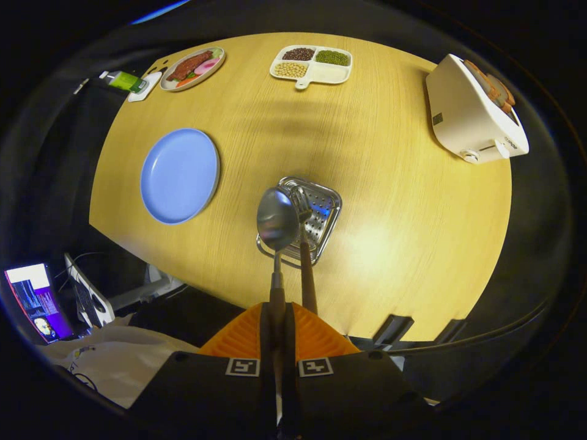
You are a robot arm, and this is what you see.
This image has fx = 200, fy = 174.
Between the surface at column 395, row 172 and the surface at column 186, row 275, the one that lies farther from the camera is the surface at column 186, row 275.
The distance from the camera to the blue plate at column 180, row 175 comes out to 13 inches.
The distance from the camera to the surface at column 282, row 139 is 12 inches.
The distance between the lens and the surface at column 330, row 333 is 4 inches.
